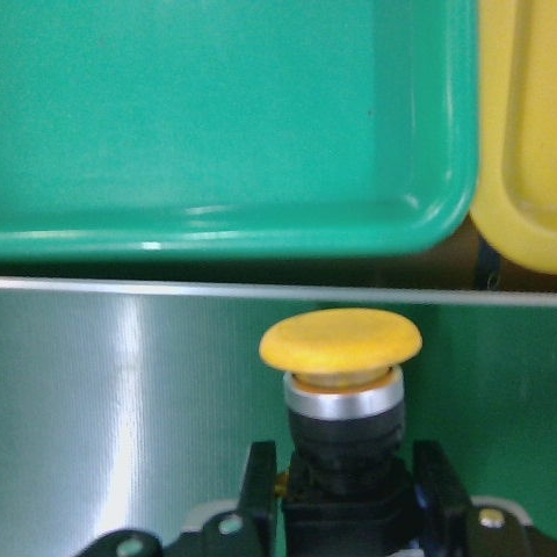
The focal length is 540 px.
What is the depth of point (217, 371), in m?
0.165
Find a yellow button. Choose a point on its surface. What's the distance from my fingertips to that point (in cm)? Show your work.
Where the fingertips would meet: pixel (344, 474), depth ≈ 16.0 cm
Yellow button: pixel (337, 345), depth ≈ 13.1 cm
Ahead = object depth − fingertip depth = 13.1 − 16.0 = -2.9 cm
Right of the fingertips ≈ -0.4 cm
Down from the fingertips ≈ -4.2 cm
Straight-line distance = √(ahead² + right² + down²) = √((-2.9)² + (-0.4)² + (-4.2)²) = 5.1 cm
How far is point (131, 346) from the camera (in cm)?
16.6
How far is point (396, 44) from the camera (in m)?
0.214
